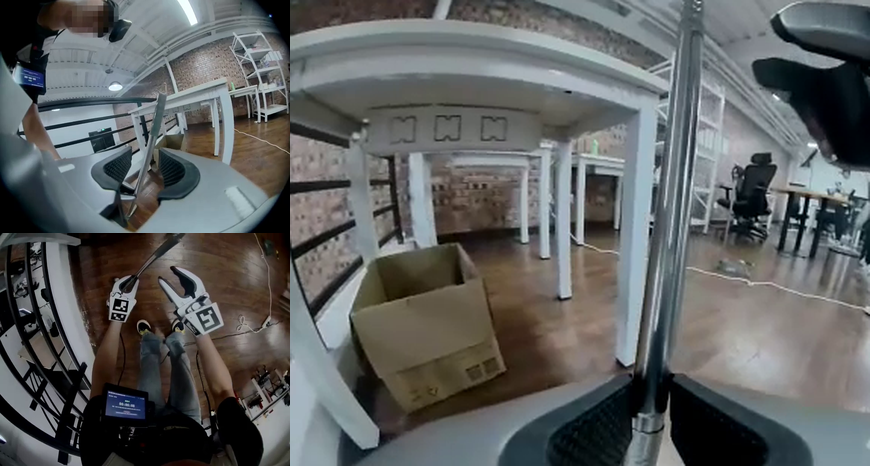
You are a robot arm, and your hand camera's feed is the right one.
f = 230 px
Operator: Where along the depth axis is the surface at (714, 92), counting from the camera?
Robot: 222.9 cm.
Operator: How much farther into the scene does the surface at (787, 269) lie than the surface at (540, 114)?
Robot: 62.1 cm.
Operator: distance camera the surface at (578, 315)
Robot: 88.1 cm.
